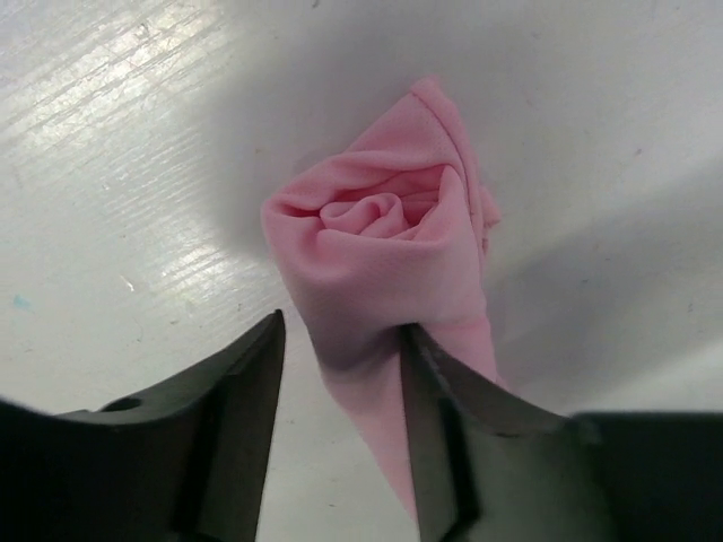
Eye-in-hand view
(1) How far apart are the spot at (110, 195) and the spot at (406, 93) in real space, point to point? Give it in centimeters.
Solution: approximately 10.3 cm
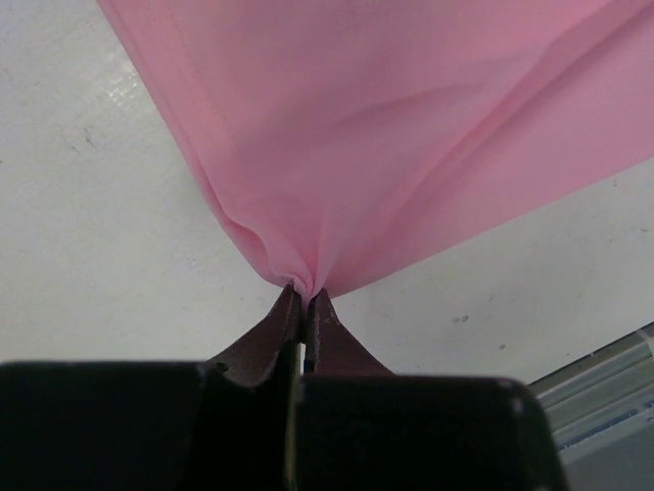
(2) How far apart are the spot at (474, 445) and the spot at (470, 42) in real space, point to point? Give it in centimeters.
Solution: approximately 16.8 cm
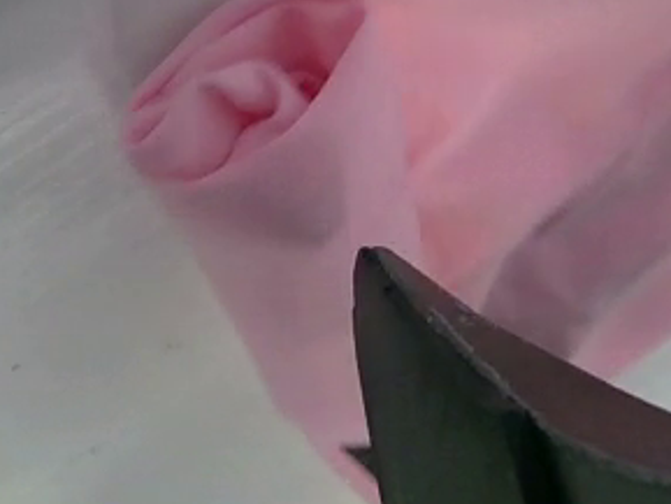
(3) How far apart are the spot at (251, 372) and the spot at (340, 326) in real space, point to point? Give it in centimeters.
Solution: approximately 2.7 cm
